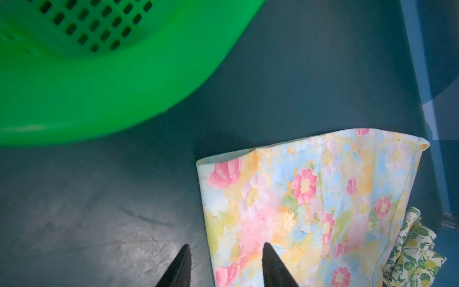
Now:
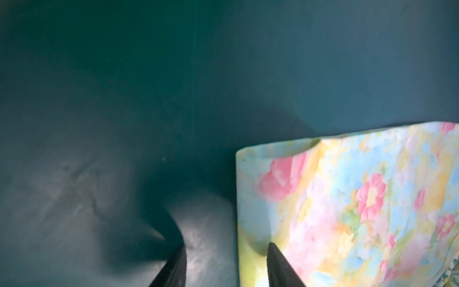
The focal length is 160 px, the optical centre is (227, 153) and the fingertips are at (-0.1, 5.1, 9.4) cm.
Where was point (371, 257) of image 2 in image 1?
[313, 231]
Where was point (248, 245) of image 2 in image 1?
[210, 219]
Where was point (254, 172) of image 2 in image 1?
[206, 172]
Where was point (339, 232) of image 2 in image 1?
[282, 212]
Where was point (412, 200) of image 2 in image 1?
[343, 187]
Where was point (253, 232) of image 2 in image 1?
[211, 210]
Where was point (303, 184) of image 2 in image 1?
[244, 178]
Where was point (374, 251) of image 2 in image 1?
[314, 227]
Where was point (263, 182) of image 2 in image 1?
[211, 177]
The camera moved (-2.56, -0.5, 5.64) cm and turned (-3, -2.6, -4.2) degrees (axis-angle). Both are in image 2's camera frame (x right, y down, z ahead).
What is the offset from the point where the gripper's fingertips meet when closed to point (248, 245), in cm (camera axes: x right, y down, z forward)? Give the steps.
Match in image 1: (210, 219)
Lens distortion: small
Corrected for the turn = (210, 219) rotated by (3, 2.6, 4.2) degrees = (213, 208)
Disparity in y = 208 - 245 = -37 px
Pixels from centre = 208 - 153 = 55 px
Depth = (focal length * move down - pixels from centre * move ahead) / disparity = (160 * (-0.5) - 55 * 5.64) / (-37) = (-80 - 310.2) / (-37) = -390.2 / (-37) = 10.5 cm
Right of the camera ~ 1.4 cm
Down from the camera ~ 5.6 cm
From the fingertips = (right, down, depth) - fingertips = (1.4, 5.6, 10.5) - (-0.1, 5.1, 9.4) = (1.5, 0.5, 1.1) cm
Would closing now pinch that exact spot? maybe
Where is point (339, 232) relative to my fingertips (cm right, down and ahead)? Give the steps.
Match in image 1: (282, 212)
Lens distortion: small
Corrected for the turn = (282, 212) rotated by (3, 2.6, 4.2) degrees = (285, 208)
Disparity in x = 285 - 339 = -54 px
Pixels from centre = 285 - 227 = 58 px
Depth = (focal length * move right - pixels from centre * move ahead) / disparity = (160 * (-2.56) - 58 * 5.64) / (-54) = (-409.6 - 327.12) / (-54) = -736.72 / (-54) = 13.6 cm
Right of the camera ~ 9.6 cm
Down from the camera ~ 6.2 cm
From the fingertips = (right, down, depth) - fingertips = (9.6, 6.2, 13.6) - (-0.1, 5.1, 9.4) = (9.7, 1.1, 4.2) cm
Would closing now pinch that exact spot? no
